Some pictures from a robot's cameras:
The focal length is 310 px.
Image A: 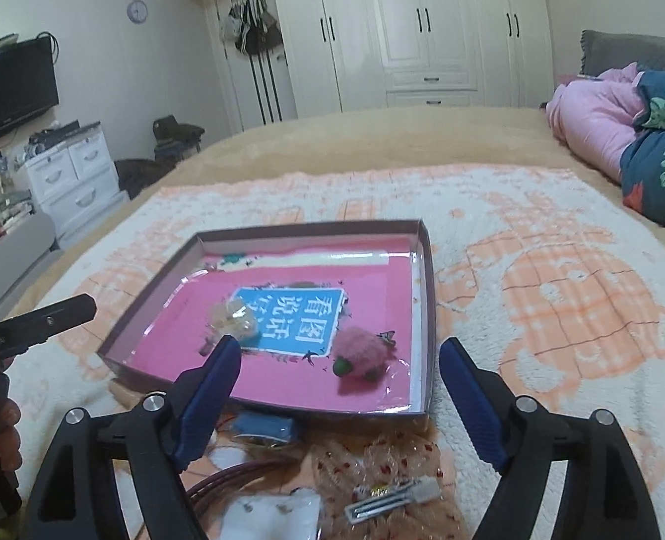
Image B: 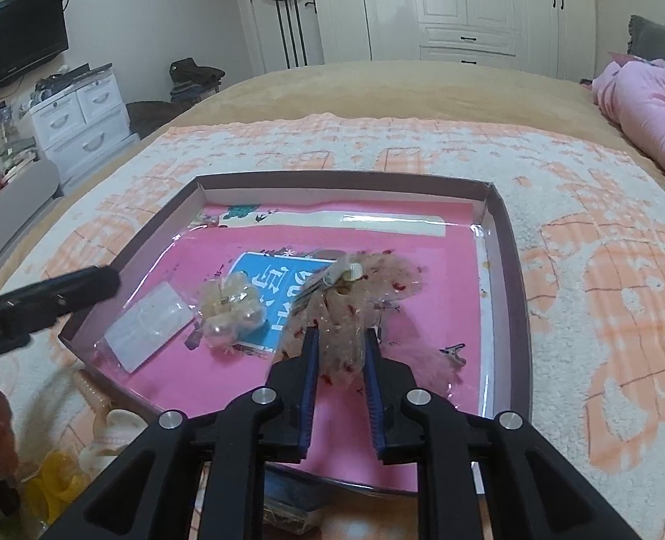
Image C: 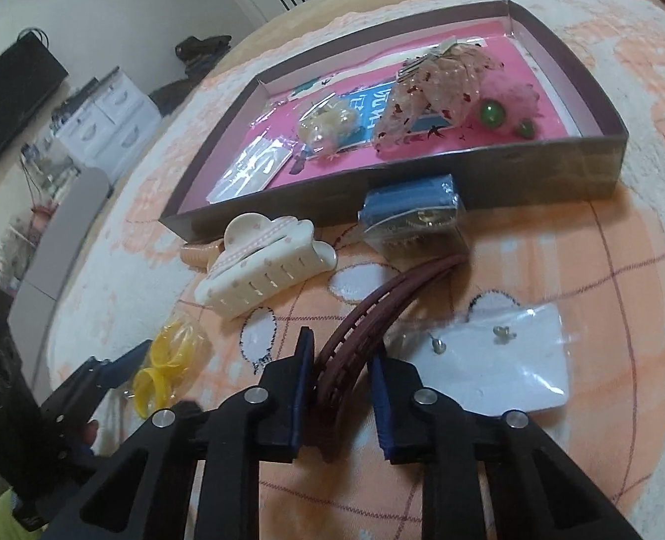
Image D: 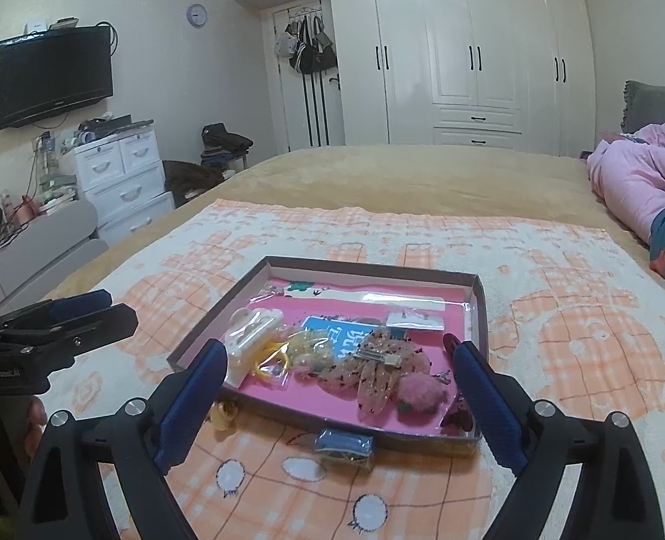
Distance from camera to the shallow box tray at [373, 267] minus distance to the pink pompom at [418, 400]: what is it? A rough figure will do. approx. 18 centimetres
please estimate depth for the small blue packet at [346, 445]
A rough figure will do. approx. 20 centimetres
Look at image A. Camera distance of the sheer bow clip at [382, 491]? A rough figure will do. approx. 12 centimetres
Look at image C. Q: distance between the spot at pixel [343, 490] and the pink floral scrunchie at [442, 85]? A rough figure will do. approx. 19 centimetres
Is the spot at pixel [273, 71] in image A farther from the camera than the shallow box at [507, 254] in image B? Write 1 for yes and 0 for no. 1
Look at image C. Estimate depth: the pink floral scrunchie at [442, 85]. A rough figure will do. approx. 13 centimetres
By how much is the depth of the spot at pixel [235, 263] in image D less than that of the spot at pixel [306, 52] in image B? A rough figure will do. 198 centimetres
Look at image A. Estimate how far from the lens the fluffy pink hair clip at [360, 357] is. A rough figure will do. approx. 20 centimetres
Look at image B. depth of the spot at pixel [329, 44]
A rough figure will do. approx. 201 centimetres
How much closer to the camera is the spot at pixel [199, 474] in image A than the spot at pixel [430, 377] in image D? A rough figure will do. 8 centimetres
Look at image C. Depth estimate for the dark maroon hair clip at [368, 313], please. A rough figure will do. approx. 11 centimetres
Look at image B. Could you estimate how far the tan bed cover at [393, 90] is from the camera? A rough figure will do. approx. 67 centimetres
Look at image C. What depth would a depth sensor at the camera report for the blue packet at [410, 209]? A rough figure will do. approx. 12 centimetres
